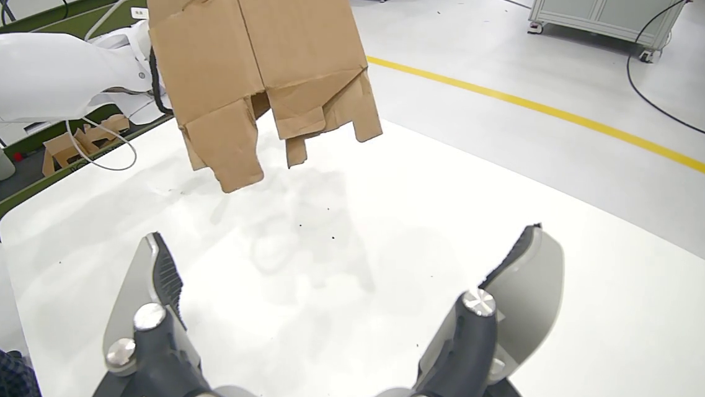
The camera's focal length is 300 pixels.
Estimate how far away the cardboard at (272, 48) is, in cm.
21.8
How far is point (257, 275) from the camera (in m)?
0.352
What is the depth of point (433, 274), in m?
0.333
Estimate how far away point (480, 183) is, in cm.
41.7
